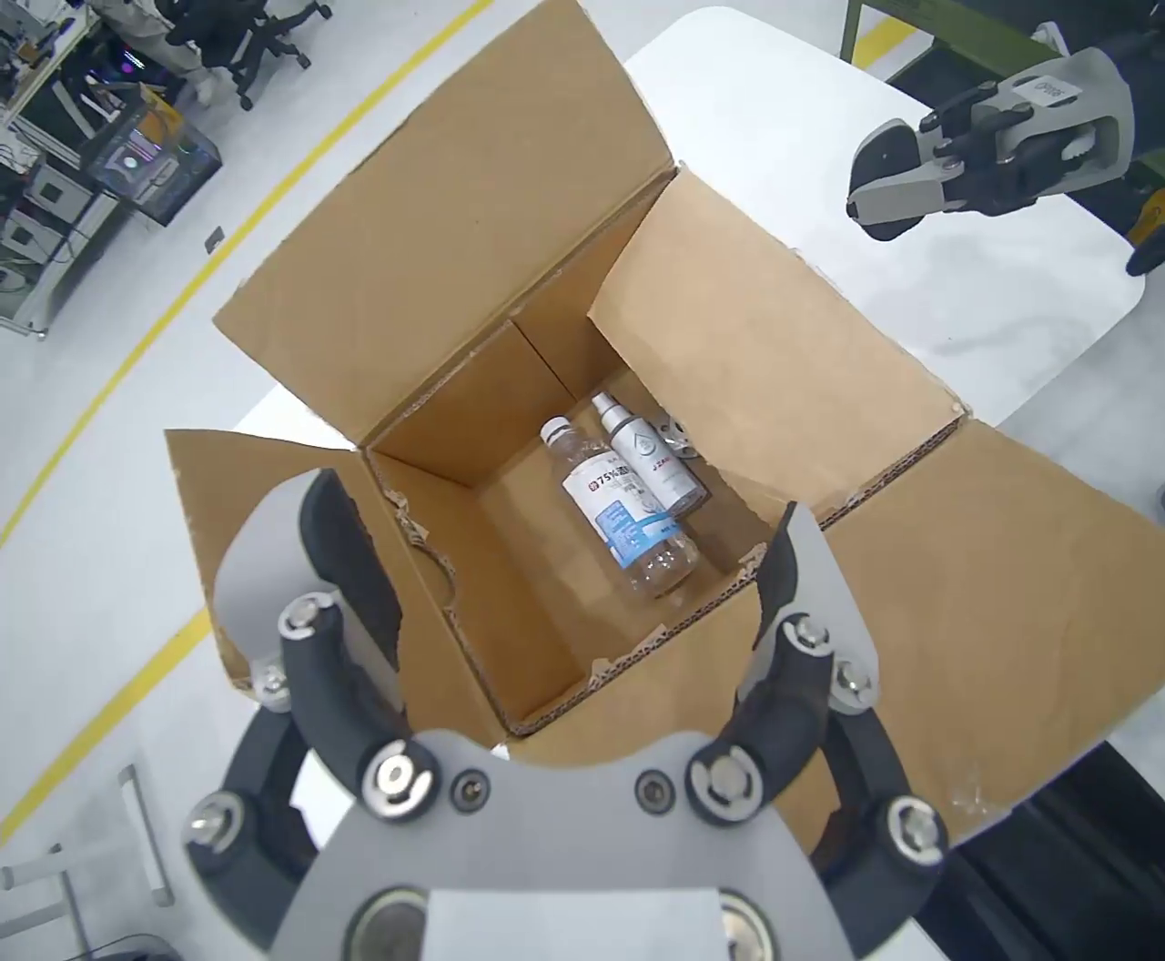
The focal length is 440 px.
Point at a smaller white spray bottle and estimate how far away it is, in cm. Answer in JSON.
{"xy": [650, 460], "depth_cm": 37.3}
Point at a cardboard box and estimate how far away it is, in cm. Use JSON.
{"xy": [455, 227], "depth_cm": 28.7}
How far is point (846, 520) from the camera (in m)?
0.21
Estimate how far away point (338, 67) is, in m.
1.93
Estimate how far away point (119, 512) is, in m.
1.71
